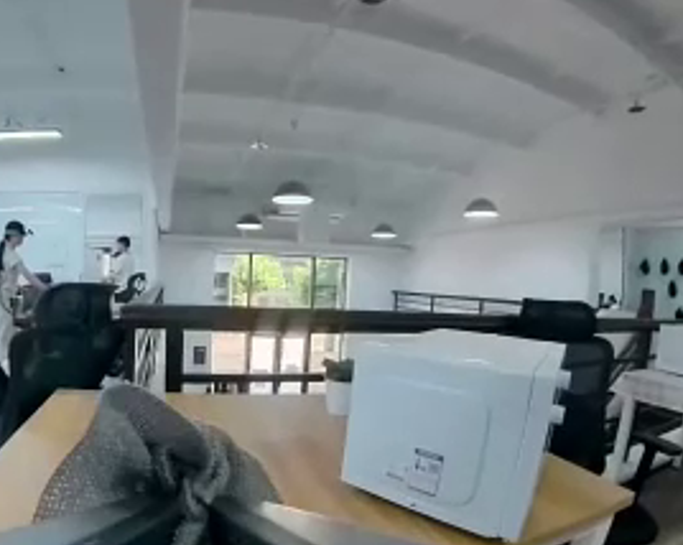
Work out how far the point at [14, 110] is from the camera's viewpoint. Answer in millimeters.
Approximately 3973 mm.

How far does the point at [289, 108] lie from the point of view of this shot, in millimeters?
Depth: 5104 mm.

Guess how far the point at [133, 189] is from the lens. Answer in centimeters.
It's 511.1 cm away.

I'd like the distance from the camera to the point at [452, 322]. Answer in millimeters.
Somewhere near 1602 mm.

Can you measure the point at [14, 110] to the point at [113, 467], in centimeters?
Approximately 636.4 cm.

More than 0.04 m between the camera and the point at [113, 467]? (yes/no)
Yes

